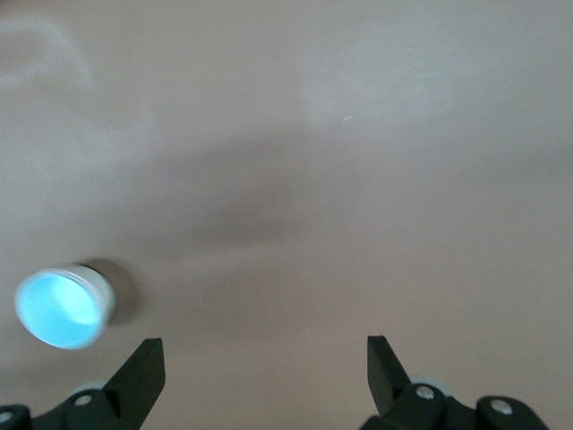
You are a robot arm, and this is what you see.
Q: Give me the depth of the pale wall @ (101, 288). Answer in centimetres. Round it.
A: Around 51 centimetres
Q: Please estimate how far the spot at (283, 244) lies from the pale wall @ (101, 288). Answer in centimetres. Round it.
A: Around 28 centimetres
Q: Report the depth value at the spot at (188, 56). Answer in centimetres. Round it.
A: Around 45 centimetres
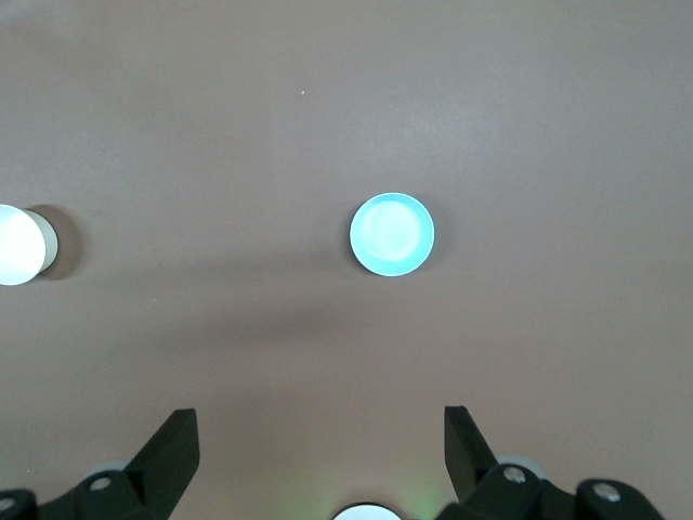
Q: Give me the depth of the white bowl @ (18, 244). Answer in centimetres. Round it.
A: Around 60 centimetres
Q: Please estimate how far the spot at (255, 139) lies from the spot at (665, 350). Answer in centimetres. Round it.
A: Around 72 centimetres
Q: Report the depth value at the spot at (665, 350). Answer in centimetres. Round it.
A: Around 66 centimetres
